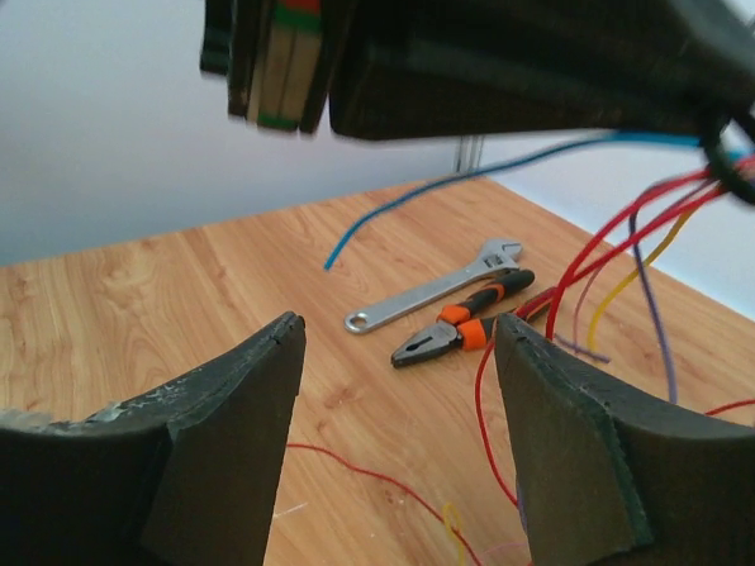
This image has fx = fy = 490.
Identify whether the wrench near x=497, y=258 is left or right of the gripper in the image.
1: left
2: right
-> 2
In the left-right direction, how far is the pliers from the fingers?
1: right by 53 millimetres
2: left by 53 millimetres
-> 1
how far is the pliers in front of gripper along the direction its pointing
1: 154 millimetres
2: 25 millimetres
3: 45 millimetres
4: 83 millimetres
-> 1
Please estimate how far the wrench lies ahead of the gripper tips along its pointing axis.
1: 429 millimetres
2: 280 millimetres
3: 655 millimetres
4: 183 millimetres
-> 2
